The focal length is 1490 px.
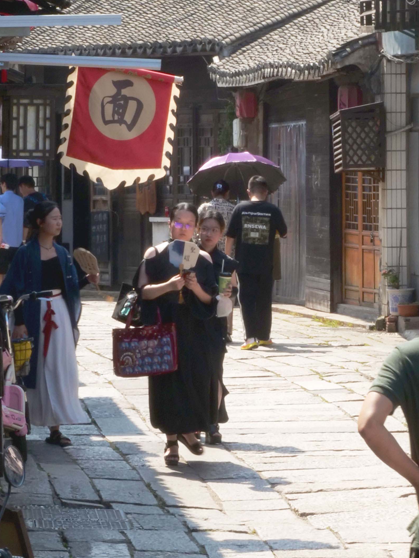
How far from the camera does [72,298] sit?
36.7ft

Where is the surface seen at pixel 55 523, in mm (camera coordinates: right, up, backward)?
(-905, -1441, -8877)

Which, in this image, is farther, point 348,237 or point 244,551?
point 348,237

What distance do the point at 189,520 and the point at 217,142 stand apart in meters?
17.8

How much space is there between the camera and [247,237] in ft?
55.4

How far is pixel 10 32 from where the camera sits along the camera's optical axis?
719cm

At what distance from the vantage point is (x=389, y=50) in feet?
64.4

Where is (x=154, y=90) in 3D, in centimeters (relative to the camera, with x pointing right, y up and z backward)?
(-35, 120, -942)

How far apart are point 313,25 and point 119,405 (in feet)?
39.5

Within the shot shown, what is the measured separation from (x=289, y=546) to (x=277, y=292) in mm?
16278

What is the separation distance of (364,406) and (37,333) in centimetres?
655

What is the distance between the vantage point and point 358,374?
15375 mm

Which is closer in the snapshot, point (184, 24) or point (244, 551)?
point (244, 551)

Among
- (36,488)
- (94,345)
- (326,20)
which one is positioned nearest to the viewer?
(36,488)

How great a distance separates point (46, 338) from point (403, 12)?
911 centimetres

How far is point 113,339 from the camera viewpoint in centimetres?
1049

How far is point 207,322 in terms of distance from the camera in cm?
1081

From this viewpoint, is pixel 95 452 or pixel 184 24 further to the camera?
pixel 184 24

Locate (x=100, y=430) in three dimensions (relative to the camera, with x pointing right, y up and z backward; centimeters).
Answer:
(-90, -126, -1244)

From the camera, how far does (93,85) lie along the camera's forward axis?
9.50m

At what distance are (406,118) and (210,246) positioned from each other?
9.36m

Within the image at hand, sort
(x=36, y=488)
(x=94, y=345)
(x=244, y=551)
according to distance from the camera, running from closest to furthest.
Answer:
1. (x=244, y=551)
2. (x=36, y=488)
3. (x=94, y=345)

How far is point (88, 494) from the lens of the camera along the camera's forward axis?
9762 mm
